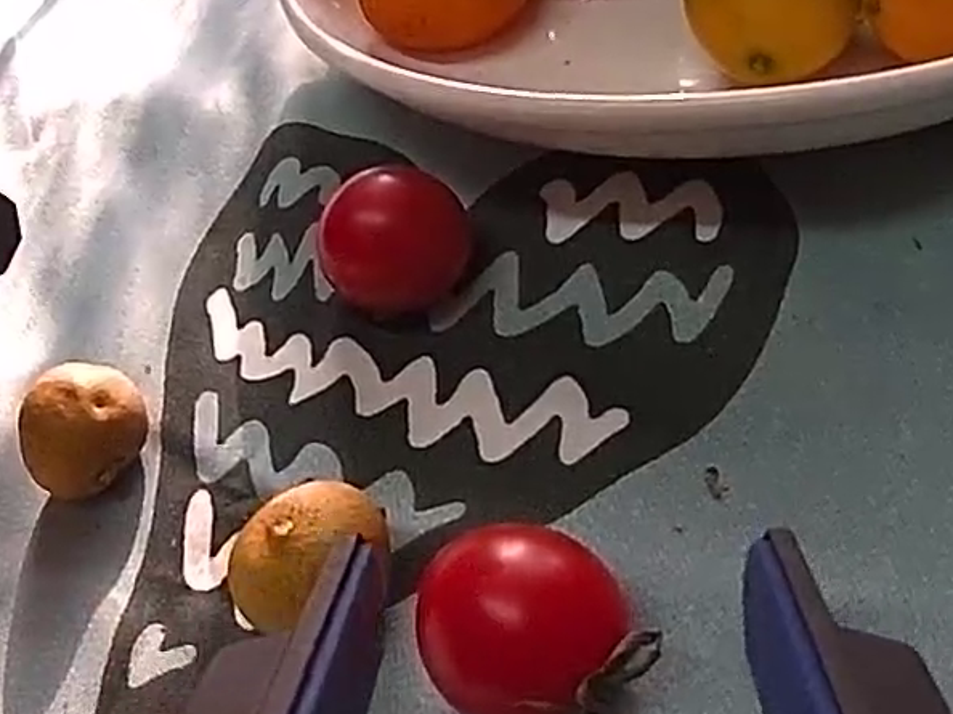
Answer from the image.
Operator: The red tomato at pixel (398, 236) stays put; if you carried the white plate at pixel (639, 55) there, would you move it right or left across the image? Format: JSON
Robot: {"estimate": "left"}
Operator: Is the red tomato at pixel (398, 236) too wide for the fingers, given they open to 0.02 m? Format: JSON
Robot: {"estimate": true}
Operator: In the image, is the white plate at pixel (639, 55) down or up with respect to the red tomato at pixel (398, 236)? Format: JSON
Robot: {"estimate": "up"}
